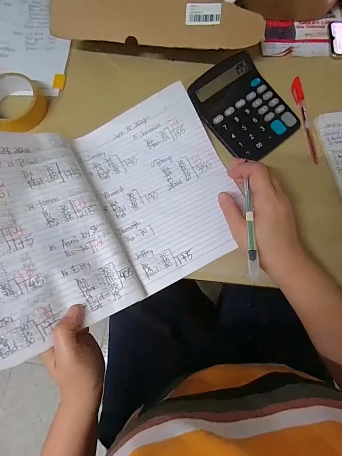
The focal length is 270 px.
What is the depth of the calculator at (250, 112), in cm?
38.9
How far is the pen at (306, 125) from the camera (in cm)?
40.5
